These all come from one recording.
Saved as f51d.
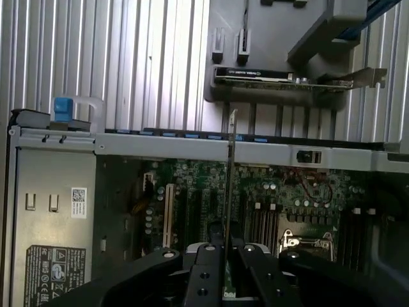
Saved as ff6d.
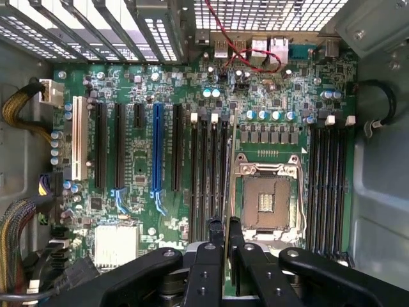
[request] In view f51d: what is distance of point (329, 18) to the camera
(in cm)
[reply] 23.1 centimeters
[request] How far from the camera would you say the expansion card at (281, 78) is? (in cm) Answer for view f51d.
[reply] 28.7 centimeters
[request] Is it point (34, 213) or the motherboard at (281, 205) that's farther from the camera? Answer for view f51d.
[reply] The motherboard at (281, 205)
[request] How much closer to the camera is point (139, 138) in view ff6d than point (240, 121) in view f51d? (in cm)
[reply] 9.9 centimeters
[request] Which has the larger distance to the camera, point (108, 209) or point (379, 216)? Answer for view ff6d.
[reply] Point (108, 209)
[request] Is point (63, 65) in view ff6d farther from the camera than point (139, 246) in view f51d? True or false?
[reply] False
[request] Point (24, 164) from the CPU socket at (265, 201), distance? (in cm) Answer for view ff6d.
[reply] 24.4 centimeters
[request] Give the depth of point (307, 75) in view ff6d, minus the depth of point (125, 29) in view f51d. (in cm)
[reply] -10.1 centimeters
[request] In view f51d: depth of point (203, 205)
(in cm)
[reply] 35.5 centimeters
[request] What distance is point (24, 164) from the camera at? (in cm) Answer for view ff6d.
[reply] 24.1 centimeters
